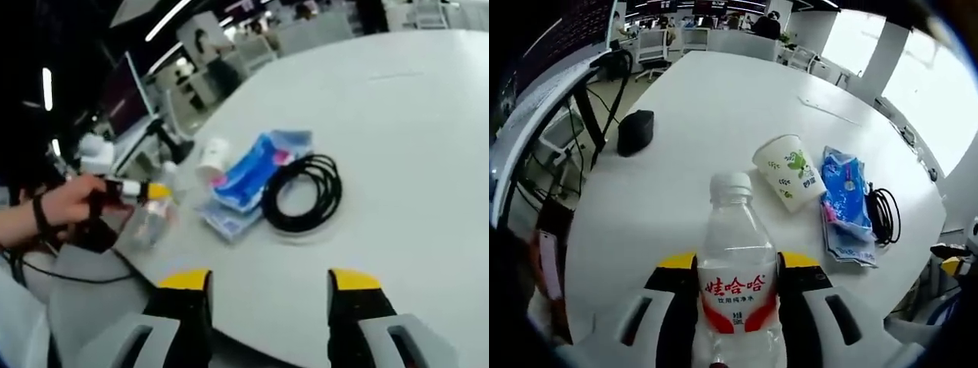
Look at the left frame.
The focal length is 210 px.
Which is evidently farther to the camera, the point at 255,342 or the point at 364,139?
the point at 364,139

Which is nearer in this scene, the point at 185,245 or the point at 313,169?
the point at 313,169

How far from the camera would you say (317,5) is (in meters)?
2.04

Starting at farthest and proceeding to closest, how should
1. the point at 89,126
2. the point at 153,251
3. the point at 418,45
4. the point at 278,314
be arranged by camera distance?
the point at 89,126, the point at 418,45, the point at 153,251, the point at 278,314

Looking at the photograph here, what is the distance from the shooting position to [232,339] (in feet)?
0.59

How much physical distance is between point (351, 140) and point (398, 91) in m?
0.18

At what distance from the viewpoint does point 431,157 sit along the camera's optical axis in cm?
18.7

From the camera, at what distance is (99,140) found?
0.30 m

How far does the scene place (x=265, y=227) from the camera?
0.890ft

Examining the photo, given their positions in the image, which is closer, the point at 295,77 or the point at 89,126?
the point at 295,77

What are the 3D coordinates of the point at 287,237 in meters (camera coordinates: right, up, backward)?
(0.051, -0.065, -0.241)

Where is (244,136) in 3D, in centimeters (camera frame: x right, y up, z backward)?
(-0.1, 11.4, -49.4)

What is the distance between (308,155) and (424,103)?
0.837 feet

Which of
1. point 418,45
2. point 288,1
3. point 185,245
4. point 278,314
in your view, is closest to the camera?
point 278,314

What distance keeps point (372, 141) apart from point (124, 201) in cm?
42.9

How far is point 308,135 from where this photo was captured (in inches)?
12.32

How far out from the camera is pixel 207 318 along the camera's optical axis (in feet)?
0.26

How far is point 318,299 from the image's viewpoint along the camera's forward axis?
169mm

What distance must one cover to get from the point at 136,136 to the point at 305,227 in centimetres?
52.4

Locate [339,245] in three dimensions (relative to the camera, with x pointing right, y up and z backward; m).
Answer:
(0.100, -0.066, -0.198)

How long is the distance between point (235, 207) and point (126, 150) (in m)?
0.40

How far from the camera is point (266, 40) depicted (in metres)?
2.37

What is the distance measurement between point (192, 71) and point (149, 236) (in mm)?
4302
